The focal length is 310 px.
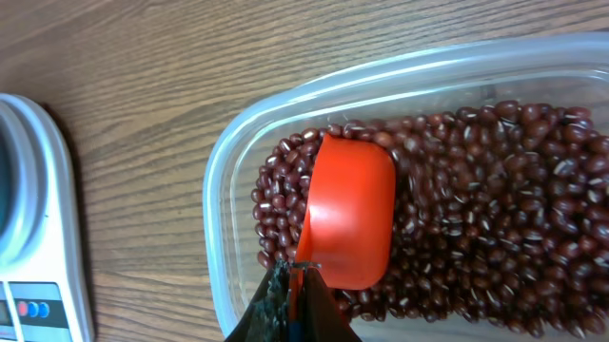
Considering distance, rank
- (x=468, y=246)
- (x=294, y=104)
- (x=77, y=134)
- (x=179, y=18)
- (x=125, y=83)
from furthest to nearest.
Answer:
(x=77, y=134)
(x=125, y=83)
(x=179, y=18)
(x=468, y=246)
(x=294, y=104)

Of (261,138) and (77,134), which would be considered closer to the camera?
(261,138)

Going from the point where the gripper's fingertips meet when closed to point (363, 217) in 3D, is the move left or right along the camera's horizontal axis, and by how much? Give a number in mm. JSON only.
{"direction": "right", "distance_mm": 24}

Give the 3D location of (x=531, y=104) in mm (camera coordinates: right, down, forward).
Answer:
(83, -23, 111)

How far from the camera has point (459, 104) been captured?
129 mm

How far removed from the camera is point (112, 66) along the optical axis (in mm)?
243

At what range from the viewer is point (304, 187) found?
138 millimetres

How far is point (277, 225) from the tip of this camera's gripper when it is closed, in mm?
51

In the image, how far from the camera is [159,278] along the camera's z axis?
0.23 m

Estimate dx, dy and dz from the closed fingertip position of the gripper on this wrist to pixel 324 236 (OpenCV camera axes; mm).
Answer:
(9, -10, 23)

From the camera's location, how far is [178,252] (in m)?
0.22

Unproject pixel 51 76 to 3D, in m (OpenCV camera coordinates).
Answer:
(-0.221, -0.083, 0.271)

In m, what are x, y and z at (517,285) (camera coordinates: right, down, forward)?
(0.086, 0.046, 0.122)

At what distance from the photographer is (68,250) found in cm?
24.0

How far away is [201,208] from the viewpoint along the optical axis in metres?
0.21

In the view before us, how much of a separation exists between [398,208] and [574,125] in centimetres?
6.8

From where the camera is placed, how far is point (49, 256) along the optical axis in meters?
0.24

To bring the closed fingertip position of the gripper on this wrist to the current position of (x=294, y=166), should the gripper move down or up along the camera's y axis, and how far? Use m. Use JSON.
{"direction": "up", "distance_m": 0.036}

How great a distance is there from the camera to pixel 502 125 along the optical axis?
116 mm

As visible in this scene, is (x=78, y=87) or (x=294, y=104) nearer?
(x=294, y=104)

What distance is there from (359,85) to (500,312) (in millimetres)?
110

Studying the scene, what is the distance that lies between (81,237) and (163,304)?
0.10 meters

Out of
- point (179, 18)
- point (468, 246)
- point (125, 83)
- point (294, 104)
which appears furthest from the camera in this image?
point (125, 83)

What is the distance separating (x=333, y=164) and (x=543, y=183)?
0.257 feet

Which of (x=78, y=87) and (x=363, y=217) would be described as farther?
(x=78, y=87)

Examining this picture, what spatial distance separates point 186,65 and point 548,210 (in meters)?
0.22
